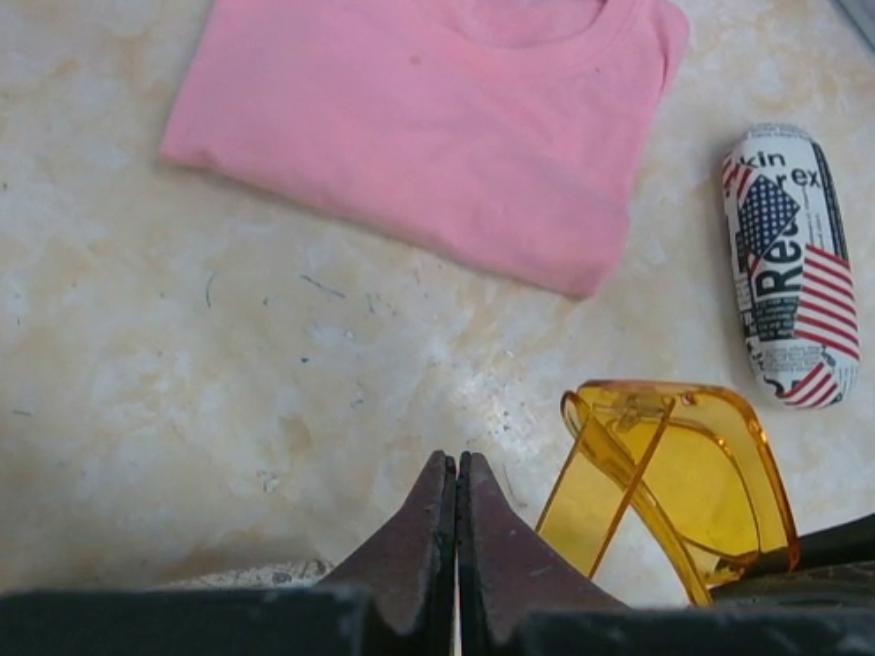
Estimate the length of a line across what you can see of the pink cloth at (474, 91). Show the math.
Actual size ≈ 23.2 cm
Edge pixels: (212, 11), (643, 143)
Size in pixels = sqrt((643 - 212)^2 + (143 - 11)^2) = 451 px
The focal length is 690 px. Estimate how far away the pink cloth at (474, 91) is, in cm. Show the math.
Distance from the camera = focal length * actual size / size in pixels = 690 * 23.2 / 451 = 35.5 cm
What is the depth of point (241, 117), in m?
0.327
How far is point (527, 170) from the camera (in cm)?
35.7
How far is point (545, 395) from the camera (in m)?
0.369
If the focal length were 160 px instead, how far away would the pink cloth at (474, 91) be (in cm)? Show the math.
Distance from the camera = focal length * actual size / size in pixels = 160 * 23.2 / 451 = 8.2 cm
